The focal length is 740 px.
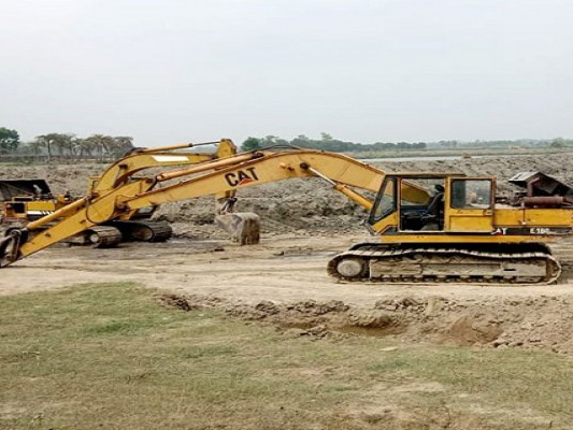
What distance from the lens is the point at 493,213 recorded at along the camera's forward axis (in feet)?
41.0

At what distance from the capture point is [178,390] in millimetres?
7058

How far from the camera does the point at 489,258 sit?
40.5 ft

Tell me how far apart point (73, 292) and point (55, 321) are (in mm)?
2068

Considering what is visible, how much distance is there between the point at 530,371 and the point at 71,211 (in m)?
11.0

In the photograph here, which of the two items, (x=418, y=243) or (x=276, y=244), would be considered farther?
(x=276, y=244)

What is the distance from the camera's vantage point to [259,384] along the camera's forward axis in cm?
720

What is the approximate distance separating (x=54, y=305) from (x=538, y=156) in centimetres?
4913

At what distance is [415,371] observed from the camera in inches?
295

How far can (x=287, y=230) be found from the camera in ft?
72.6

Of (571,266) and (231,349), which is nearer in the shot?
(231,349)

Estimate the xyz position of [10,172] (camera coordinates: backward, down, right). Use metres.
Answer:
(-31.49, -1.82, -11.85)

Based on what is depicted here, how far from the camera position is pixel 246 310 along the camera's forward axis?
34.6 feet

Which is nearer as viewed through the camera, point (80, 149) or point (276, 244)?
point (276, 244)

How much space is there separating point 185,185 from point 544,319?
8389mm

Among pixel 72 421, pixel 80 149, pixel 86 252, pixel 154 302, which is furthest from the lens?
pixel 80 149

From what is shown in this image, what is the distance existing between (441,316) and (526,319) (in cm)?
110

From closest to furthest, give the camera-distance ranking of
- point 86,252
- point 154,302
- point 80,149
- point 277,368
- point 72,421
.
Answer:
point 72,421
point 277,368
point 154,302
point 86,252
point 80,149

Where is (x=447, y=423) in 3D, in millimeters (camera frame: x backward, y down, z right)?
(-6143, 1718, 1331)

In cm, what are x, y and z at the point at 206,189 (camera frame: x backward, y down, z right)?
(-1528, -52, -165)

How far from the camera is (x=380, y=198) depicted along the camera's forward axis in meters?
13.1

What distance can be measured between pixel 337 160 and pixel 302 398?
8670mm

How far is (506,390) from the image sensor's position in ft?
22.6
